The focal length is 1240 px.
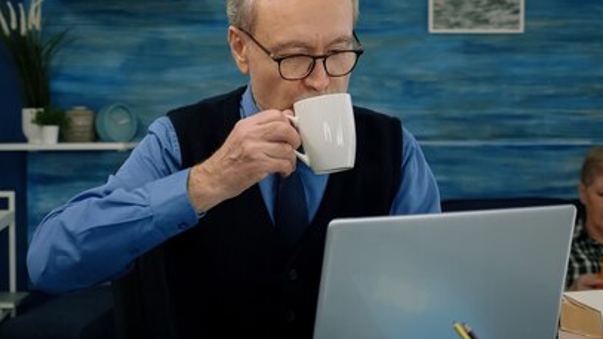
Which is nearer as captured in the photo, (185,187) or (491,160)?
(185,187)

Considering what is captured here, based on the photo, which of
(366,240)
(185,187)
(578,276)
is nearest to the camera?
(366,240)

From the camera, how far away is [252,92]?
2255 mm

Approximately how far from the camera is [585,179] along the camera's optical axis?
171 inches

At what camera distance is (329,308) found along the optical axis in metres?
1.49

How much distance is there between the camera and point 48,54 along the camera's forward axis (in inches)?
187

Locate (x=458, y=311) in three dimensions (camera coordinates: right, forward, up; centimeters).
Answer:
(20, 156, -18)

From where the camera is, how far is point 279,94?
208cm

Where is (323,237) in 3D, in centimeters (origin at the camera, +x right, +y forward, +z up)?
(4, 216, -12)

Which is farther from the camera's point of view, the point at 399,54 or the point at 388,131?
the point at 399,54

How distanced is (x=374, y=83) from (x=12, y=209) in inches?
57.1

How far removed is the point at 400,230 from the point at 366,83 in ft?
10.9

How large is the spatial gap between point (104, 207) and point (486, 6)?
303 centimetres

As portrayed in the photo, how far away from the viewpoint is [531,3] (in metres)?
4.77

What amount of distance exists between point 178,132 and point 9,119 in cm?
271

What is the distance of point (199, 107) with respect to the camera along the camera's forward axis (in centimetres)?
236

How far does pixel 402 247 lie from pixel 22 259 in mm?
3603

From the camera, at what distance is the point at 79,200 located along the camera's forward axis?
2.06 metres

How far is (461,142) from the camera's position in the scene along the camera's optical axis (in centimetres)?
481

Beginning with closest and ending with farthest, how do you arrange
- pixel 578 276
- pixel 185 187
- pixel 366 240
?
pixel 366 240 < pixel 185 187 < pixel 578 276

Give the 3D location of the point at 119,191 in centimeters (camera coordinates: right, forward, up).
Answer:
(-29, 199, -4)

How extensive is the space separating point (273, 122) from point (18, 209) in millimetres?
3257

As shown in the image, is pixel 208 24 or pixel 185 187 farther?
pixel 208 24
